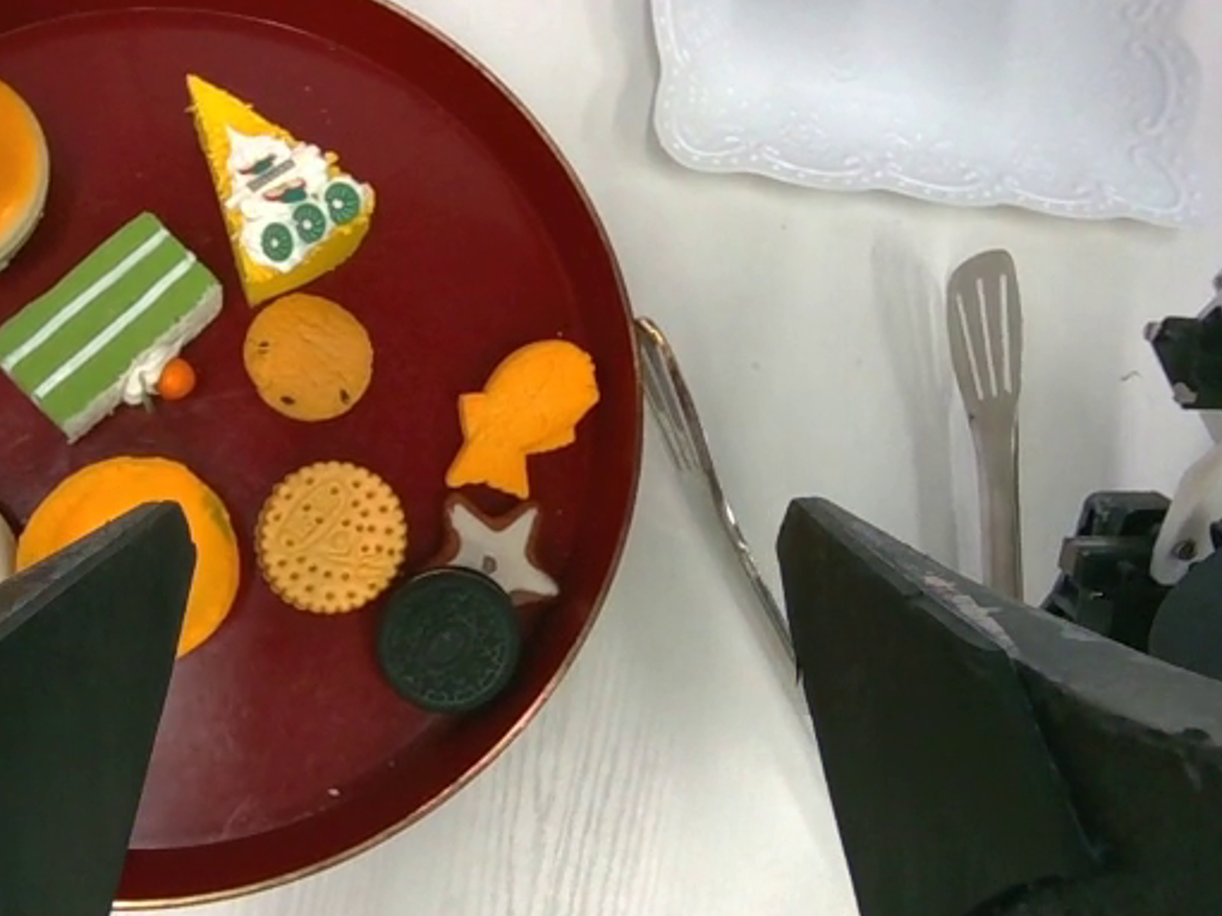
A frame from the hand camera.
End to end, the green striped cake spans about 6.3cm.
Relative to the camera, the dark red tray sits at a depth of 32.4cm.
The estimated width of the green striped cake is 4.1cm.
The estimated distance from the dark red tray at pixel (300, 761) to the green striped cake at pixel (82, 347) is 14.4cm.
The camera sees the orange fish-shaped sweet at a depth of 34.6cm.
